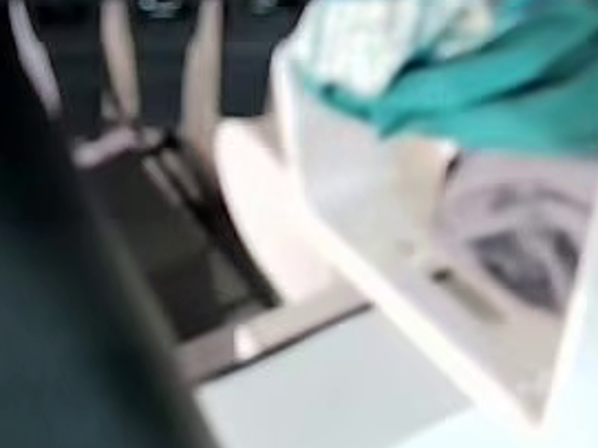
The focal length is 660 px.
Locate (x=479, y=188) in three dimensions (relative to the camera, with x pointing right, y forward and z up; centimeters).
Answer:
(10.5, 42.9, 2.3)

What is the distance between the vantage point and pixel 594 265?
32.5cm

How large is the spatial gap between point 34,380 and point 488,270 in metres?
0.416

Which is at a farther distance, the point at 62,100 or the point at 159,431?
the point at 62,100

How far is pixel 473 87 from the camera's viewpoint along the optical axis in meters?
0.352

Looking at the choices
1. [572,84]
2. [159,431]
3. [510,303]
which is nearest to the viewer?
[159,431]

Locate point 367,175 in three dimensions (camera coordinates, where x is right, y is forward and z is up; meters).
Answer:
(0.051, 0.534, 0.039)

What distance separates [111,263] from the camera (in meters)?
0.069

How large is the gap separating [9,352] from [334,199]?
465 mm

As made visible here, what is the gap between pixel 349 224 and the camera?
20.08 inches

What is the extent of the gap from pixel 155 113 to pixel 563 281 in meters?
0.328

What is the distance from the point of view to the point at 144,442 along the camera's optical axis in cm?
7.5

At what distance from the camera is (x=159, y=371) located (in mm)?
77

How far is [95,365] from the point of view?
0.218ft

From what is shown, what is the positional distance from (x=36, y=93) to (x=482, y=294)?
1.400 ft

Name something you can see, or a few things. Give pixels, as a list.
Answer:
- teal garment (519, 71)

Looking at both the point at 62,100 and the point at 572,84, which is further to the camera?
the point at 572,84

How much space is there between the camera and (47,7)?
4.28 inches
